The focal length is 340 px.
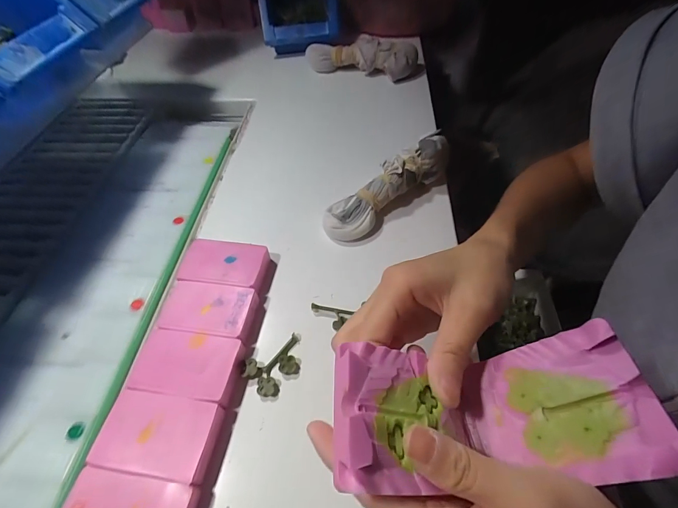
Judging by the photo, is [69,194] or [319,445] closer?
[319,445]

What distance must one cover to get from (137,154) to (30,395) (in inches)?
11.12

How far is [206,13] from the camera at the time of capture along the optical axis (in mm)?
620

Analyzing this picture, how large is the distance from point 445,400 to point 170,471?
0.549 ft

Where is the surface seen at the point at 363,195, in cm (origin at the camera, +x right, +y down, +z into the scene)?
(2.4, -5.6, 32.8)

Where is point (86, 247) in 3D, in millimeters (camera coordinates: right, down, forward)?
(-243, -6, 324)

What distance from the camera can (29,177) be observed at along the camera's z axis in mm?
399

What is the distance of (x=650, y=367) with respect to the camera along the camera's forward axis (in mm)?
192

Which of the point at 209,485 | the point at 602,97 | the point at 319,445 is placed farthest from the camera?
the point at 602,97

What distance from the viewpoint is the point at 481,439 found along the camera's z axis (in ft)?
0.55

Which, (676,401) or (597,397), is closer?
(597,397)

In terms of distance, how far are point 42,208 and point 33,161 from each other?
10.1 cm

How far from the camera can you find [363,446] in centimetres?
13.0

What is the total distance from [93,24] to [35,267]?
0.765ft

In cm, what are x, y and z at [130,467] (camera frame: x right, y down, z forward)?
(-12.4, 12.7, 20.1)

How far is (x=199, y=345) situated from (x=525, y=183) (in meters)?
0.30

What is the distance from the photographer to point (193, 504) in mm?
197

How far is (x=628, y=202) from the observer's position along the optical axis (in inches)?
9.51

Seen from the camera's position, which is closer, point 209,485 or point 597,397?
point 597,397

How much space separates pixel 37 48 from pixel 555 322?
514 millimetres

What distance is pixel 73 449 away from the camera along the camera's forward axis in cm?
21.7

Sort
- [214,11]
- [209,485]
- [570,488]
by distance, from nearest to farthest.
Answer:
[570,488] < [209,485] < [214,11]

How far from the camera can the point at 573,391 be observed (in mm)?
151
